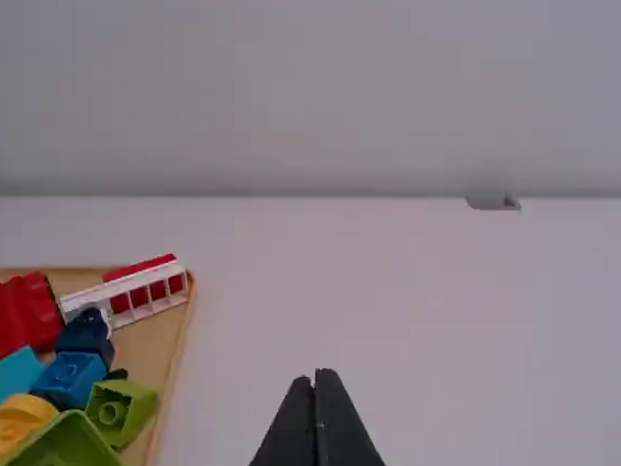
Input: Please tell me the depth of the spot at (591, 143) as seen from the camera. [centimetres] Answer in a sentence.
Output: The depth of the spot at (591, 143) is 57.0 centimeters.
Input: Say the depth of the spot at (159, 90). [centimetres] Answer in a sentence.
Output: The spot at (159, 90) lies at roughly 52.5 centimeters from the camera.
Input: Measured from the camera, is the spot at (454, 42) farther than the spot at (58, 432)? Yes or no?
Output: Yes
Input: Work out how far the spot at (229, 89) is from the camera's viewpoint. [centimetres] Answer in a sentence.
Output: Looking through the camera, the spot at (229, 89) is about 52.6 centimeters away.
